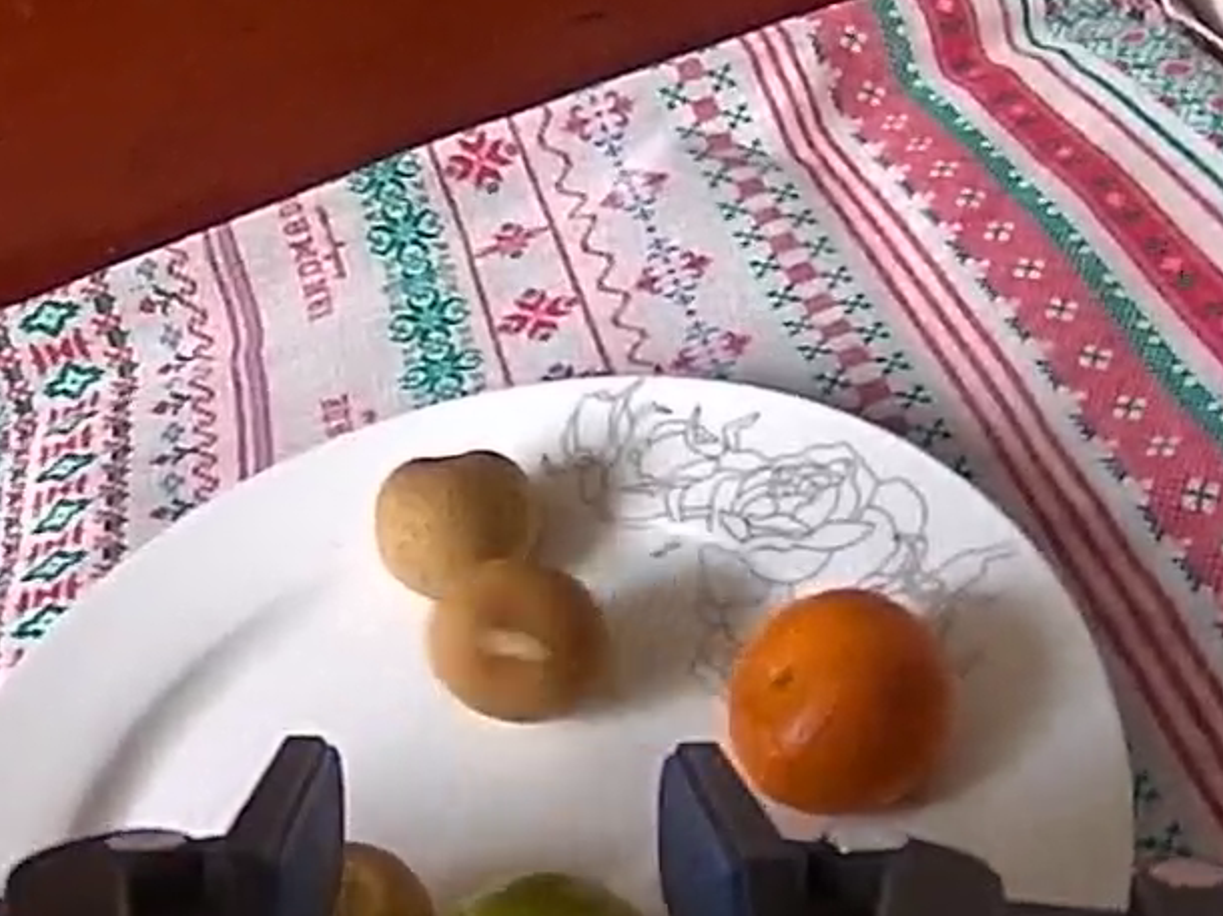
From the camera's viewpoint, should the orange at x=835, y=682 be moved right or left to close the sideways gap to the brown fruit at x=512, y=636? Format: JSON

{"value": "left"}

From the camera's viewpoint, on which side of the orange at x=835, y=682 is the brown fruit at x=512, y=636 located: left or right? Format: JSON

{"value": "left"}

